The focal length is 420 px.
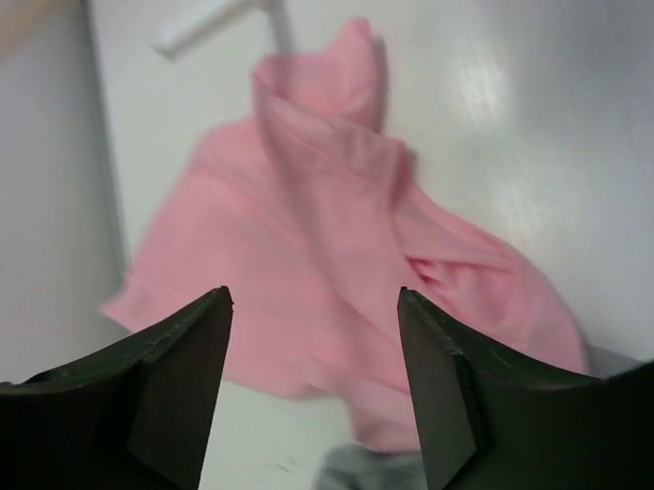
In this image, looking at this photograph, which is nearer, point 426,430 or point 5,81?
point 426,430

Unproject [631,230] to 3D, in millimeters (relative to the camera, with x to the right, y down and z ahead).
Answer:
(212, -10, 286)

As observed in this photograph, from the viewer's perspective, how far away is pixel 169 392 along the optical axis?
96 mm

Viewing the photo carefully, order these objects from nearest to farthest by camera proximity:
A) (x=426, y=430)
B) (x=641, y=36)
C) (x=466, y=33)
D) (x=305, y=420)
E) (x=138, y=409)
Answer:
1. (x=138, y=409)
2. (x=426, y=430)
3. (x=641, y=36)
4. (x=466, y=33)
5. (x=305, y=420)

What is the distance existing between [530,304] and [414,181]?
0.145 metres

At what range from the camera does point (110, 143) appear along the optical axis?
0.644 m

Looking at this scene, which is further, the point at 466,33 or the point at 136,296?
the point at 136,296

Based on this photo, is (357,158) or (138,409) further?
(357,158)

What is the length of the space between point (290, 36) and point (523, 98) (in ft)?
0.847

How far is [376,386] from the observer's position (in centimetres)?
38.1

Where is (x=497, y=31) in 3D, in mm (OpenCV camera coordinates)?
(140, -175, 340)

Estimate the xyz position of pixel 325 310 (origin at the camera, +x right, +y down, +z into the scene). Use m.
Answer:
(-0.001, 0.065, 0.417)

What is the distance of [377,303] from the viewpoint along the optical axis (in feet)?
1.176

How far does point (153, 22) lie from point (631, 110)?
0.592 m

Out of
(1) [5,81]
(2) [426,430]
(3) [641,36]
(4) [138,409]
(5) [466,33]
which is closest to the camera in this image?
(4) [138,409]

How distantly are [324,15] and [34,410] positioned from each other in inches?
18.13

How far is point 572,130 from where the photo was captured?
0.308 m

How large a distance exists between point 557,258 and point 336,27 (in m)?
0.305

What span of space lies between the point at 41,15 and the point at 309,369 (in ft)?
2.302

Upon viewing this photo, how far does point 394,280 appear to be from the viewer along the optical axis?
0.350 m

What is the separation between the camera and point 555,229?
1.022ft

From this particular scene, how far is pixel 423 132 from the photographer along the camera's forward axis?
371 millimetres

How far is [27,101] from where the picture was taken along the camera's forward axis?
0.617m
